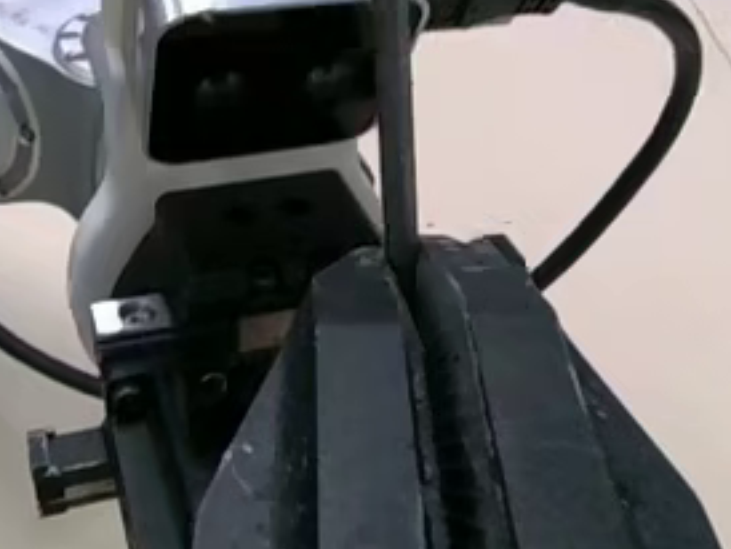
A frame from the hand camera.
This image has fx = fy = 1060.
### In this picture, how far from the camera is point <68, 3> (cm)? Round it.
26 cm

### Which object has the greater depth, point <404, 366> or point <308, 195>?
point <308, 195>

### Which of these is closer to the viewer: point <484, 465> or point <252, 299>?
point <484, 465>

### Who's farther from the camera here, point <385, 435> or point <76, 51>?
point <76, 51>

